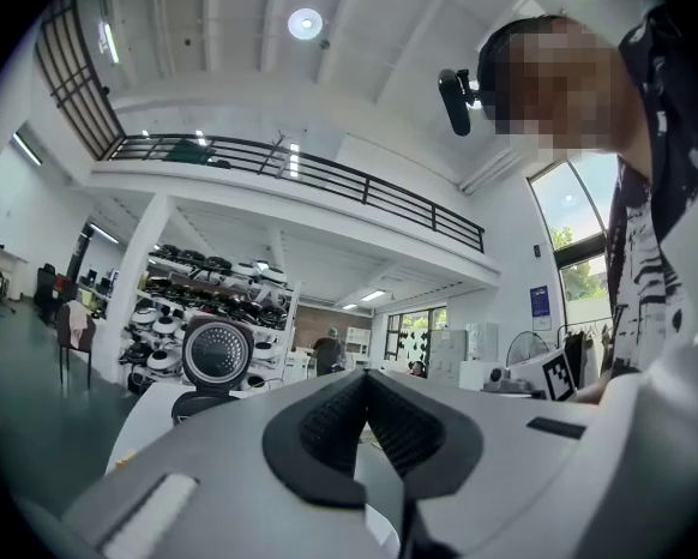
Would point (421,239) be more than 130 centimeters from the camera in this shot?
yes
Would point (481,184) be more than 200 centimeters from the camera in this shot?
yes
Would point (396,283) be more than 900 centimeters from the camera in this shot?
no
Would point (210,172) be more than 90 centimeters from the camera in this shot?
yes
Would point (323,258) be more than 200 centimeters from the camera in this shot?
yes
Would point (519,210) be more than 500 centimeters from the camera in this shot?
no
